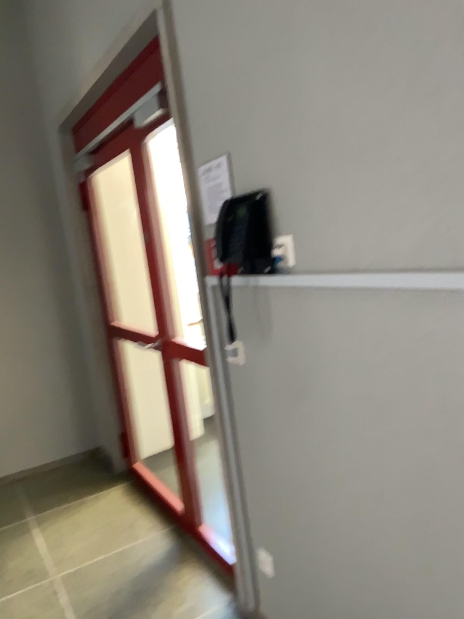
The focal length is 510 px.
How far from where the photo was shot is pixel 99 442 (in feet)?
13.2

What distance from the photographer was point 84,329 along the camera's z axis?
12.9 ft

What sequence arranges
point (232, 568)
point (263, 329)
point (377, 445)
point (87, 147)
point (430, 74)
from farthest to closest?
point (87, 147) > point (232, 568) > point (263, 329) > point (377, 445) > point (430, 74)

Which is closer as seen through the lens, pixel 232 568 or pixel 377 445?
pixel 377 445

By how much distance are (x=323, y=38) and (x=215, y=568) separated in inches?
89.7

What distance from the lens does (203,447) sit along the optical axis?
397 cm

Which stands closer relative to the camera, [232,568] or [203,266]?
[203,266]

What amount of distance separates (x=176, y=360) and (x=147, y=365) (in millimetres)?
1262

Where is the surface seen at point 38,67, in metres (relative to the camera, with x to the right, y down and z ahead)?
(-1.35, -1.66, 3.55)

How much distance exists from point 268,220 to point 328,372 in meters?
0.48

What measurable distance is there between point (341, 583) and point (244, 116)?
4.69 ft

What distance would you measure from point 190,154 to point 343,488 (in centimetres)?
123

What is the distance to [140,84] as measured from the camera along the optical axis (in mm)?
2250

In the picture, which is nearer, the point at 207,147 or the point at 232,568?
the point at 207,147

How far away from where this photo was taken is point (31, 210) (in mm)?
3717

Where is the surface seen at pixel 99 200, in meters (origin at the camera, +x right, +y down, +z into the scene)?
(-0.97, -0.77, 3.71)

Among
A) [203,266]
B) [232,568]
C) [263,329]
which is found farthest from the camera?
[232,568]

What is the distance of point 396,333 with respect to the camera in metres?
1.17

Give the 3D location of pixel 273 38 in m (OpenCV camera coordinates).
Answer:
(0.11, -0.71, 1.35)

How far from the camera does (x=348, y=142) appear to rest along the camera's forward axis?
1188 millimetres

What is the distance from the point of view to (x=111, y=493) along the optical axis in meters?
3.37

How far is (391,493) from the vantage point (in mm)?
1275

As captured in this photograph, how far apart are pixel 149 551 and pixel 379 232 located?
7.28 ft
